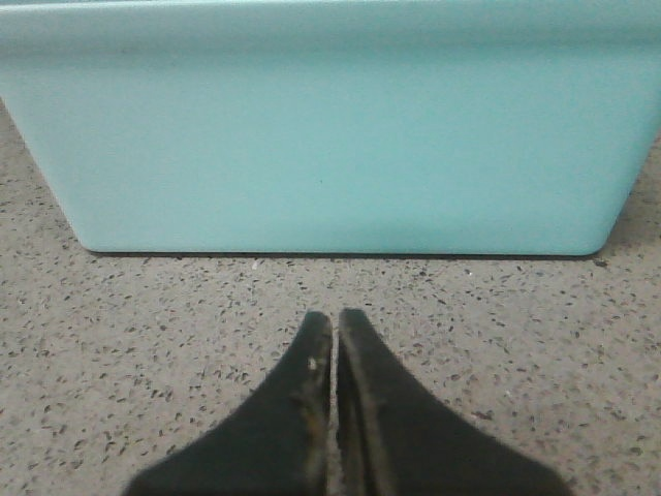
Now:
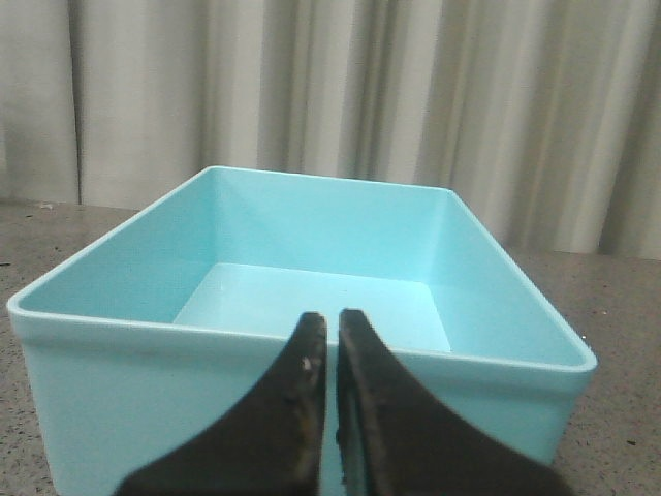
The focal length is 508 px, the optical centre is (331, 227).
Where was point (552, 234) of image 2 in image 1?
out of view
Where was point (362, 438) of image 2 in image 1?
on the gripper
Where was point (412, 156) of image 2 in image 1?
out of view
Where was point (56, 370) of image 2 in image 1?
[26, 88]
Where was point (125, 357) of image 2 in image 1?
[99, 58]
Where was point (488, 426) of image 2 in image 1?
[569, 99]
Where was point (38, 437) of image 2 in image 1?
[60, 206]
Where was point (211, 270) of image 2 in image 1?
hidden
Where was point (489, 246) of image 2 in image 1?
out of view
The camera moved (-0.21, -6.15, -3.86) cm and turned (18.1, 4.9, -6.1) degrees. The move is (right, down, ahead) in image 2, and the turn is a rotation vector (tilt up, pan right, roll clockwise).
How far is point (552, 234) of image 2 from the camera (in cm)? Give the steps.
In image 1: out of view, so can't triangulate
Estimated depth ≈ 70.6 cm
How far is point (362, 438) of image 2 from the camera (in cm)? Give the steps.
In image 1: it moves with the camera, so can't triangulate
Estimated depth ≈ 6.8 cm
